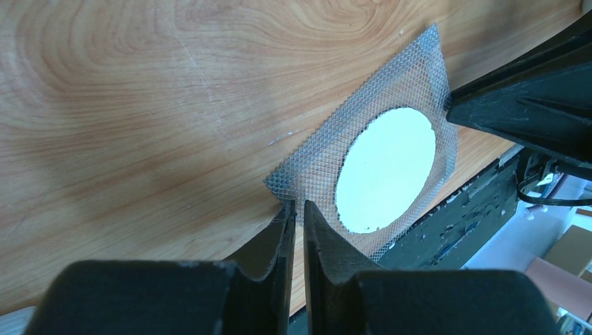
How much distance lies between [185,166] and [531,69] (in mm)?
186

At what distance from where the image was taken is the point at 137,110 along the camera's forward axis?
3.81 inches

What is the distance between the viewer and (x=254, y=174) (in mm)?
133

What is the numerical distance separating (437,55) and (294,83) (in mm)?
101

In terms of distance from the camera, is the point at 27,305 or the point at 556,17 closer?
the point at 27,305

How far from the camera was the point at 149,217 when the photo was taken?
11.2cm

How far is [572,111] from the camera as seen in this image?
15.9 centimetres

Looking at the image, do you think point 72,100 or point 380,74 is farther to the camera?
point 380,74

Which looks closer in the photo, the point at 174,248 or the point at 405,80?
the point at 174,248

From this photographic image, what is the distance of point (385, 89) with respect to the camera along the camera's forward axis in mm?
162

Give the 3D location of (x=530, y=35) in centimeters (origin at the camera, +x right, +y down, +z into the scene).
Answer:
(18.4, -10.9, 24.0)

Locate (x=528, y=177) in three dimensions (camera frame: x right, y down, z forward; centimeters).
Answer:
(25.9, 0.8, 34.1)

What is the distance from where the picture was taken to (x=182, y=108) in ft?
0.34

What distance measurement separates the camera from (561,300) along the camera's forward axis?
1.806 ft

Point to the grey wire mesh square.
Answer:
[387, 168]

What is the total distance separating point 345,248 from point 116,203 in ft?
0.26

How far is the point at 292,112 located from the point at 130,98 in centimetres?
6.3

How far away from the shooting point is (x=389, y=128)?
0.17 meters
